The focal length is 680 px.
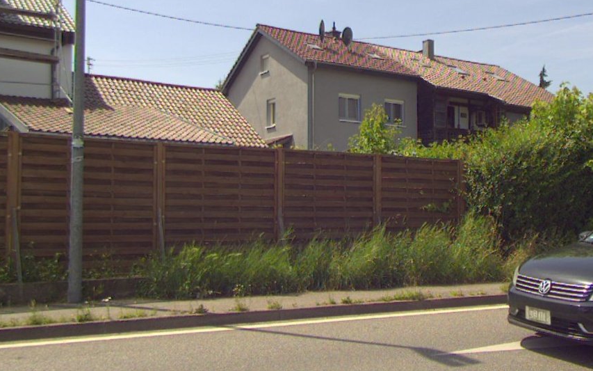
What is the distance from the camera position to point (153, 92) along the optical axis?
2771 centimetres

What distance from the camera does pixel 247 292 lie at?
357 inches

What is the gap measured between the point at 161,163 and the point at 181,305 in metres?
2.54

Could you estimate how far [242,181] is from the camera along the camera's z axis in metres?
10.3

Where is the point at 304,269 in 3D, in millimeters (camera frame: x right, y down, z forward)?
(125, 1173, 9929)

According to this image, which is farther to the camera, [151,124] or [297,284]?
[151,124]

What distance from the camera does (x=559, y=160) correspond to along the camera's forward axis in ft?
40.6

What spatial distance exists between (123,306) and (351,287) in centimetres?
326

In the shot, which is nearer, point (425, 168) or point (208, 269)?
point (208, 269)

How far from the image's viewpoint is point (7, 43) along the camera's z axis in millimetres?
24216

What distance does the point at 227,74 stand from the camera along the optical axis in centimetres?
3850

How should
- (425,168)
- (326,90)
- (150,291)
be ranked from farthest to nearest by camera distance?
1. (326,90)
2. (425,168)
3. (150,291)

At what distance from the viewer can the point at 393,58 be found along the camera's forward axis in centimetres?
3624

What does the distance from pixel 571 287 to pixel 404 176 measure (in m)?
5.11

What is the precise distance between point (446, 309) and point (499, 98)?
2841 centimetres

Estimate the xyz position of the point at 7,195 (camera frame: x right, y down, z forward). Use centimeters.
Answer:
(-359, 12, 874)

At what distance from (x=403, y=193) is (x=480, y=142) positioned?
1.82 meters

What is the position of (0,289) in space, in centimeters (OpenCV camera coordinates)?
(-356, 121, 845)

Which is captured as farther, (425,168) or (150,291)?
(425,168)

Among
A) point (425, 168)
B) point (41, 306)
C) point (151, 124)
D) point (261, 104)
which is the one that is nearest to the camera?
point (41, 306)

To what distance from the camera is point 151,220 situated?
967 centimetres

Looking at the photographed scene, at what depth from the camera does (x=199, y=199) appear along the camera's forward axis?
10026 mm

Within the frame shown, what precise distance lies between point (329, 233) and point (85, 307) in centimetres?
453
